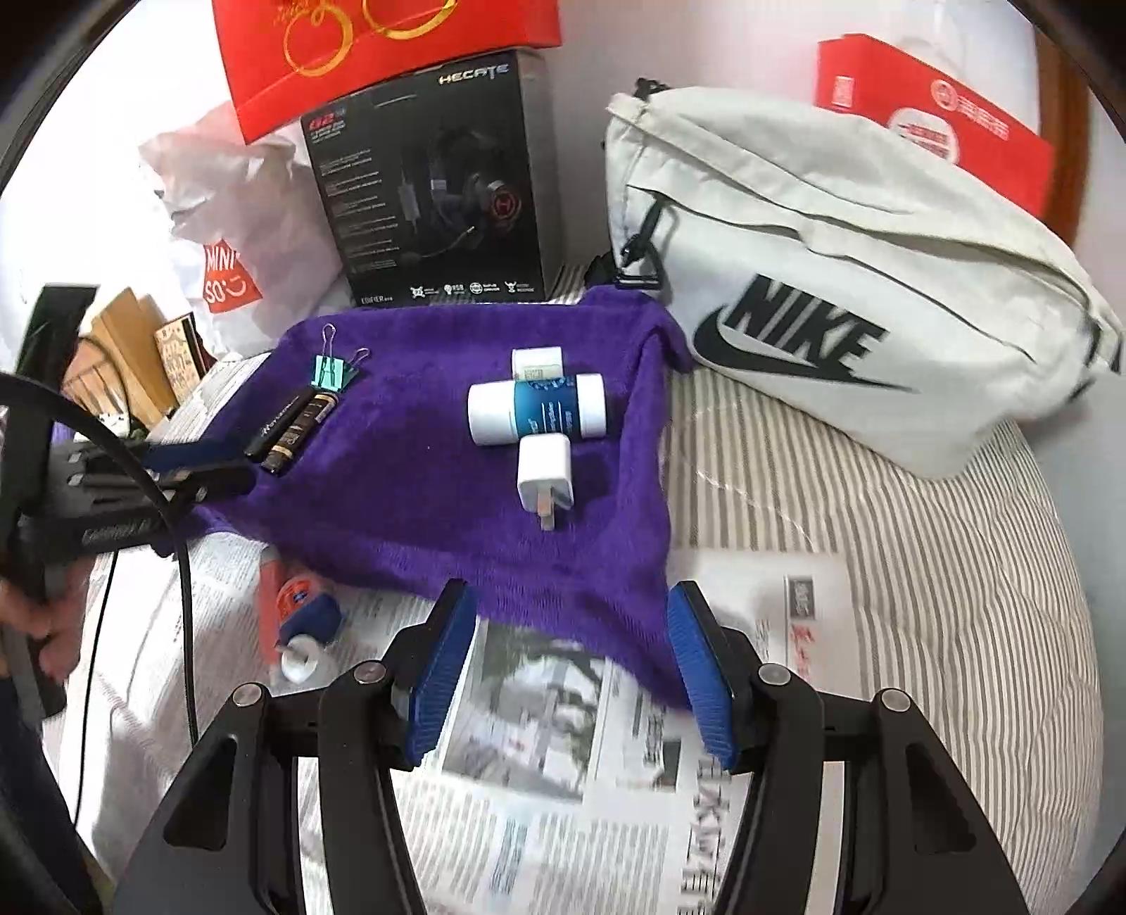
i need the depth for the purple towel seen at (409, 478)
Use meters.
0.24m
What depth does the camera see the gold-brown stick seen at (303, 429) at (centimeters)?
27cm
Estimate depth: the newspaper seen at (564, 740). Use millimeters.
154mm
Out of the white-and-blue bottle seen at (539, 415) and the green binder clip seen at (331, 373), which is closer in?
The white-and-blue bottle
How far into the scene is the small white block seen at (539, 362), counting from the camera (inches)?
10in
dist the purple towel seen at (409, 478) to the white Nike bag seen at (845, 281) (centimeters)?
27cm
